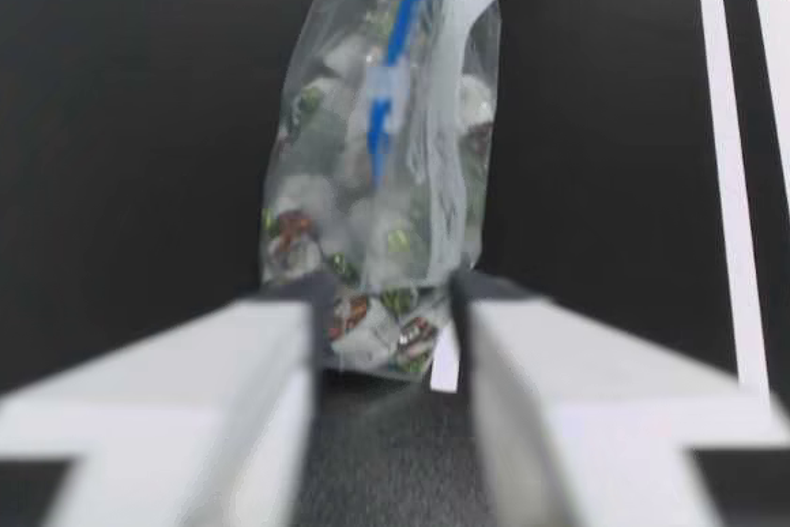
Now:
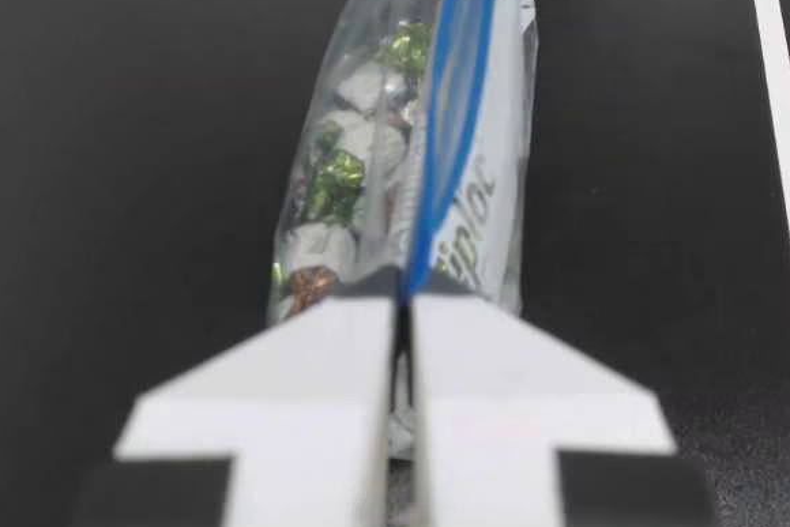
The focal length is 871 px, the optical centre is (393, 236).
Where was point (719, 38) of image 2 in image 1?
[666, 16]
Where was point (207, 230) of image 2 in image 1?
[206, 172]
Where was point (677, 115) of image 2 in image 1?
[625, 82]
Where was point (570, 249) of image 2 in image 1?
[525, 195]
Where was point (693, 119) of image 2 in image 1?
[639, 86]
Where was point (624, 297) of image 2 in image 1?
[572, 237]
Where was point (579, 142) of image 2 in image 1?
[537, 103]
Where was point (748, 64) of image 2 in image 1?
[690, 39]
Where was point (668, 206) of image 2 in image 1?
[613, 160]
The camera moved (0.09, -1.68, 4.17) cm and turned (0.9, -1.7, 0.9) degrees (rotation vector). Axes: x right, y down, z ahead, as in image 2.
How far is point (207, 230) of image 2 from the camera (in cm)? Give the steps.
In image 1: (206, 172)
Lens distortion: small
Without the rotation = (206, 172) rotated by (-0.9, 1.7, -0.9) degrees = (232, 189)
Shift in y = 189 - 230 = -41 px
Pixels from centre = 189 - 236 = -47 px
Depth = (focal length * move down - pixels from centre * move ahead) / shift = (871 * (-1.68) - (-47) * 4.17) / (-41) = (-1463.28 - (-195.99)) / (-41) = -1267.29 / (-41) = 30.9 cm
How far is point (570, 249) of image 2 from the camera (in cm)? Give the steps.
In image 1: (525, 195)
Lens distortion: small
Without the rotation = (525, 195) rotated by (-0.9, 1.7, -0.9) degrees = (551, 206)
Shift in y = 206 - 249 = -43 px
Pixels from centre = 206 - 236 = -30 px
Depth = (focal length * move down - pixels from centre * move ahead) / shift = (871 * (-1.68) - (-30) * 4.17) / (-43) = (-1463.28 - (-125.1)) / (-43) = -1338.18 / (-43) = 31.1 cm
